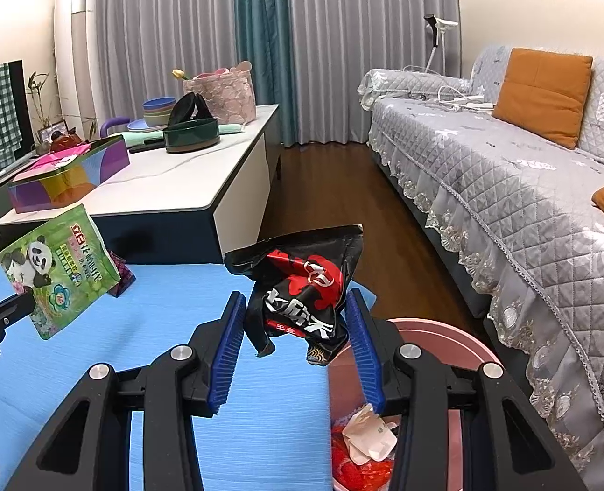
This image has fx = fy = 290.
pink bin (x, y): x=473, y=353
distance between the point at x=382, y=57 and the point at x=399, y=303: 73.1 inches
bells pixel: bells not found
